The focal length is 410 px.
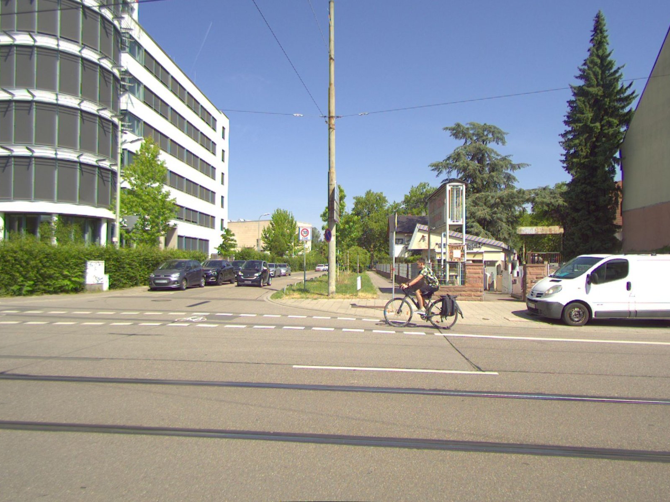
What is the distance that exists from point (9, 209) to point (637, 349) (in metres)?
29.8

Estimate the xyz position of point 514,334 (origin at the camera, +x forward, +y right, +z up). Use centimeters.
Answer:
(931, 402, -181)

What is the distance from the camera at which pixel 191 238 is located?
155ft

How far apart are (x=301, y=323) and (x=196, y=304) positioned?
5411 millimetres

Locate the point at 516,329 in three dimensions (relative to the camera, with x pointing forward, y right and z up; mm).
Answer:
(10325, 4508, -1870)

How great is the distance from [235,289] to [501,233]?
167 feet

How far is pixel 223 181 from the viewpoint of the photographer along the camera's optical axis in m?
58.2

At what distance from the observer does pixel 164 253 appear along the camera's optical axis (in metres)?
24.0

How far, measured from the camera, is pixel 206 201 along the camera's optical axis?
51.8 metres

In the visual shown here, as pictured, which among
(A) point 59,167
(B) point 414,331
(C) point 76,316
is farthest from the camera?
(A) point 59,167

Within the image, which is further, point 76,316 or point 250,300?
point 250,300

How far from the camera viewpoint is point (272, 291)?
1863 cm

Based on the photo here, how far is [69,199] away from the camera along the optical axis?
79.9 feet

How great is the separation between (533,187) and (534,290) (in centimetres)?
6295

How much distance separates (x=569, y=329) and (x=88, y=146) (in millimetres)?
26775

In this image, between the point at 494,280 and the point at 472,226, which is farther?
the point at 472,226

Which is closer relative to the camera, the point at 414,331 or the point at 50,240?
the point at 414,331

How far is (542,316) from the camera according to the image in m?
13.0

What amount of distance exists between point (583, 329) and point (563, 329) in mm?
684

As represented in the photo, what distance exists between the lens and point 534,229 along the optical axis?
7989cm

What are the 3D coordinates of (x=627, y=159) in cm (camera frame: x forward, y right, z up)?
(2888, 2022, 608)

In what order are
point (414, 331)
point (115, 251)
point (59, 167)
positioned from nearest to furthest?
1. point (414, 331)
2. point (115, 251)
3. point (59, 167)

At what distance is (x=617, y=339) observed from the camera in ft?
29.4
